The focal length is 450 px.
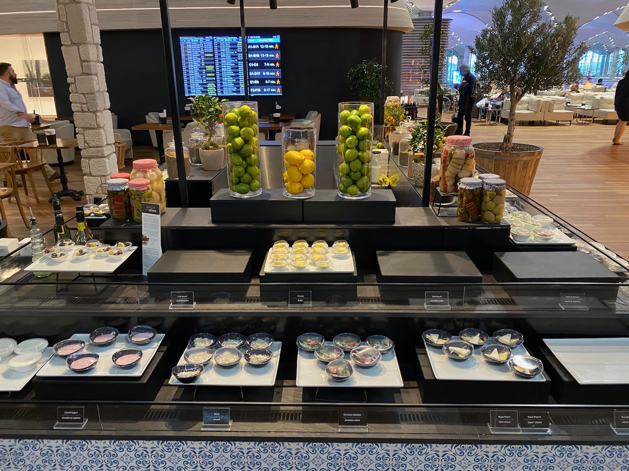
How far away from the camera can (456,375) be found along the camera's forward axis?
1.62 meters

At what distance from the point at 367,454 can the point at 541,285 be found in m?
0.89

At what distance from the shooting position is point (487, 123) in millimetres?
14195

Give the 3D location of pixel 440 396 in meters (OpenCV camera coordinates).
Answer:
(0.45, 0.58, 1.62)

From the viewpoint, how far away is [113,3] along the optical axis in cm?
907

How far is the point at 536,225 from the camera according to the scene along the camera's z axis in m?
2.30

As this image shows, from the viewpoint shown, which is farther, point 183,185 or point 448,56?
point 448,56

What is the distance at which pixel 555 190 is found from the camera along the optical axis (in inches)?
245

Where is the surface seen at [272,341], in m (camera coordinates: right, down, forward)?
(-0.17, 0.43, 1.83)

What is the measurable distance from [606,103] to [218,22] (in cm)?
1152

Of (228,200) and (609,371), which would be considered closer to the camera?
(609,371)

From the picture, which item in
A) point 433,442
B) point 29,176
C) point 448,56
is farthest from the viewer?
point 448,56

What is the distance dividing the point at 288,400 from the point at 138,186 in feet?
3.89

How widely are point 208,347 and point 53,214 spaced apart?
15.5ft

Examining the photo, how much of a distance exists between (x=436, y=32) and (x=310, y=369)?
5.25ft

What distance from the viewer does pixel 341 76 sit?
363 inches

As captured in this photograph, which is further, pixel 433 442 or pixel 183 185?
pixel 183 185

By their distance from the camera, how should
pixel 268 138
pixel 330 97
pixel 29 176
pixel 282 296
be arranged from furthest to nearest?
pixel 330 97
pixel 268 138
pixel 29 176
pixel 282 296

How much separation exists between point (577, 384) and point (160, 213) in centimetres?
185

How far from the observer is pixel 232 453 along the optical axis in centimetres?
155

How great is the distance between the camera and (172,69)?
2.10 m

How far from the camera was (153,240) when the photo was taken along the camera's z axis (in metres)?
2.03

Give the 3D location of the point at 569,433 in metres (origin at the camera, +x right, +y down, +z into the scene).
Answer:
(0.84, 0.65, 1.50)
